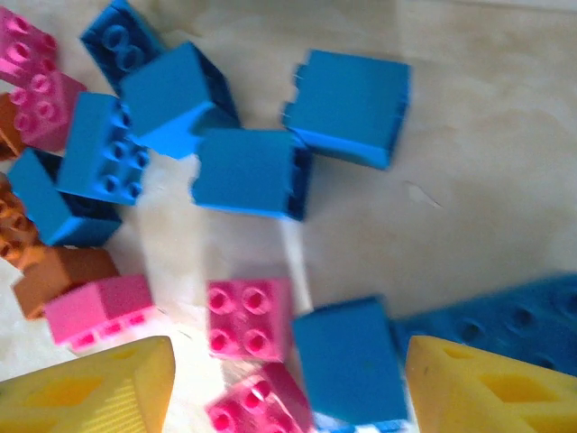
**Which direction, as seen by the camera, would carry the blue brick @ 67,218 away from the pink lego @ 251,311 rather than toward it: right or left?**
left

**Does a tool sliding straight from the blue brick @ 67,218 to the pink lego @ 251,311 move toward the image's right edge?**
yes

